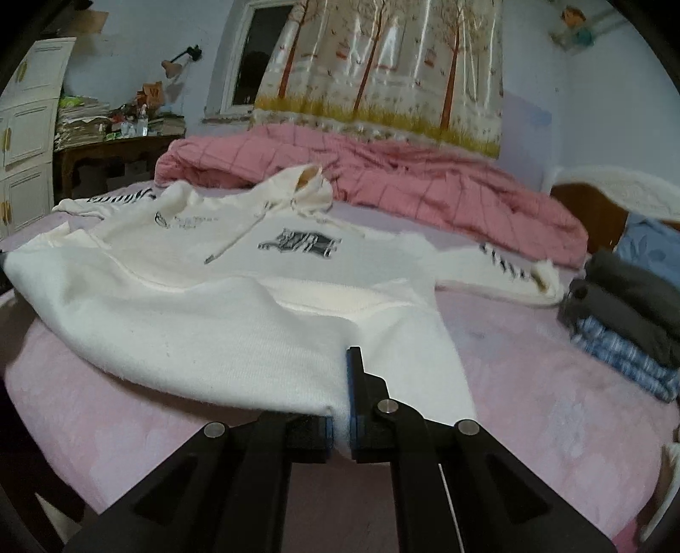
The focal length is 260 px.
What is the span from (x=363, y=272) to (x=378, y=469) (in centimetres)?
23.7

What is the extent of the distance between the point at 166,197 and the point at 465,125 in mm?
1324

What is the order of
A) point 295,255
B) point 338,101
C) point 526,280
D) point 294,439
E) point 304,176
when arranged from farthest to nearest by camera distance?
point 338,101, point 304,176, point 526,280, point 295,255, point 294,439

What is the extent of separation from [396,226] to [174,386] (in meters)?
0.590

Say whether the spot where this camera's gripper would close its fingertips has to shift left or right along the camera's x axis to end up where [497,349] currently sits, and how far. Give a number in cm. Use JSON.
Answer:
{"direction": "right", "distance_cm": 16.0}

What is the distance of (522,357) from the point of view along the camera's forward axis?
21.8cm

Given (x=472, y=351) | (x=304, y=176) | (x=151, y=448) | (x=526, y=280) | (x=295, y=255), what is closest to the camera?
(x=151, y=448)

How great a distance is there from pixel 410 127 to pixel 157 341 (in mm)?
1316

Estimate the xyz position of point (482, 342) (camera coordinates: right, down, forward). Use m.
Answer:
(0.147, 0.057, 0.236)

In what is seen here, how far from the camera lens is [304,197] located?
56.4 cm

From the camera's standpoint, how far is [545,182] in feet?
3.615

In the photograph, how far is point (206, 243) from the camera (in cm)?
33.0

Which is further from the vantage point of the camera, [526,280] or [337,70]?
[337,70]

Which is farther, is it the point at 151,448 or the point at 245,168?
the point at 245,168

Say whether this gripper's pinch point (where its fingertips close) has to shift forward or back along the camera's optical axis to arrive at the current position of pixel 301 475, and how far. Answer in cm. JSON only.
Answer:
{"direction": "back", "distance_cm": 2.1}

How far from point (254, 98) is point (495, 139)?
1493 millimetres

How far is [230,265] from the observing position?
28.9 centimetres

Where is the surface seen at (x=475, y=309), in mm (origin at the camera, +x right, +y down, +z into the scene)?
(177, 29, 306)

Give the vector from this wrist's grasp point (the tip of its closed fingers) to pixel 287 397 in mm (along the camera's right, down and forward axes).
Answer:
(-21, 5, -38)

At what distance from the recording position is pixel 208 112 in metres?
1.275

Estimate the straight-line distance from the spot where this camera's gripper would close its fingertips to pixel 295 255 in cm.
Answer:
23.8

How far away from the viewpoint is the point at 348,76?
1068mm

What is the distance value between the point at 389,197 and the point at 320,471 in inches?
27.90

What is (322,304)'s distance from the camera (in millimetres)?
213

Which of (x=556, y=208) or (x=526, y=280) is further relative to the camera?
(x=556, y=208)

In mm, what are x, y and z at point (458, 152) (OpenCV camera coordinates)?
(609, -684, 1112)

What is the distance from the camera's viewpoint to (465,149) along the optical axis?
1.086m
